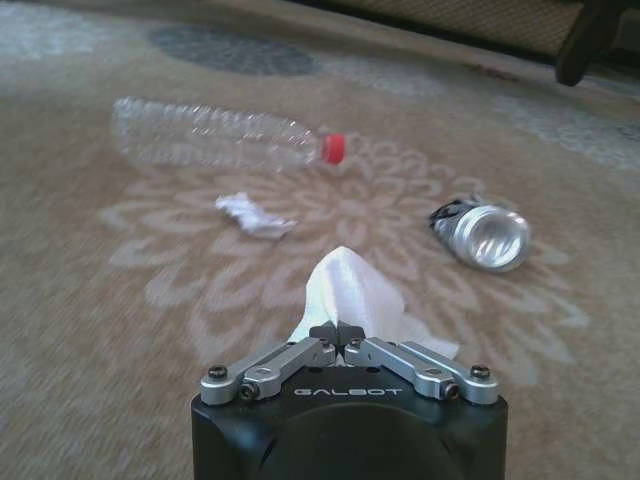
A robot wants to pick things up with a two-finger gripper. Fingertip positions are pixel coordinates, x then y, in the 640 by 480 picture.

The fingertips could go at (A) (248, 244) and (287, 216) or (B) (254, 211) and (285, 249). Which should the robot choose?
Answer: A

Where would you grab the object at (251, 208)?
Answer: [[234, 245], [285, 213]]

